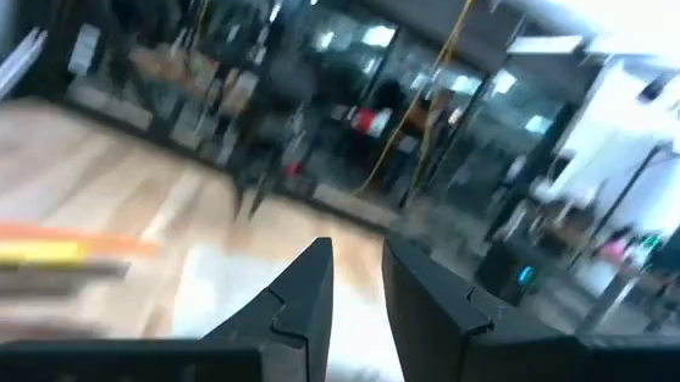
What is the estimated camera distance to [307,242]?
2.103 ft

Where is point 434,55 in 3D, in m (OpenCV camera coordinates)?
(1.063, -1.538, 4.557)

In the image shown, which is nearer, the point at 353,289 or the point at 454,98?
the point at 353,289

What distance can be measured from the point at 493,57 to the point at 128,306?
16.285 feet

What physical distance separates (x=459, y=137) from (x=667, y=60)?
198.6cm

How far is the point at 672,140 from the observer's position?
374.8cm

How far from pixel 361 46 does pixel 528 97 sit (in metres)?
1.93

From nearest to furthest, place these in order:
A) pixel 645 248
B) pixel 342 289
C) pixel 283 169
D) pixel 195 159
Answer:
pixel 342 289 → pixel 283 169 → pixel 195 159 → pixel 645 248

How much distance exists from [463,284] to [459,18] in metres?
5.03

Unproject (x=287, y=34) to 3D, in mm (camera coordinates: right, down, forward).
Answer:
(-99, -295, 748)

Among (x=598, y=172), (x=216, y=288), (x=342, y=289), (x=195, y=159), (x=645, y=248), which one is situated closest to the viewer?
(x=216, y=288)

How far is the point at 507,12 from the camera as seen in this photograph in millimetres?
4510

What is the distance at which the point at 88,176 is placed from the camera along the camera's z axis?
1.647 ft

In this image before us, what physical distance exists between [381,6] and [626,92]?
8.652 feet

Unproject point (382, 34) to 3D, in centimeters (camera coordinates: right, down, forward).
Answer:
(47.1, -173.5, 444.0)

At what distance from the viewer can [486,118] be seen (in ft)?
15.16

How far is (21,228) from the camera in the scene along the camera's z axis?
355 millimetres

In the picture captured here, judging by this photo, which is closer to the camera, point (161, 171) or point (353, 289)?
point (353, 289)

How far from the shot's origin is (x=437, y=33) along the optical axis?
4.53 metres

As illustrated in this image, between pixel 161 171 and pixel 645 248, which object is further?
pixel 645 248

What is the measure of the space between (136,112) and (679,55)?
4677 millimetres

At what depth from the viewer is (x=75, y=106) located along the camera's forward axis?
2.179ft

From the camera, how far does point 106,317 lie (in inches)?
12.33
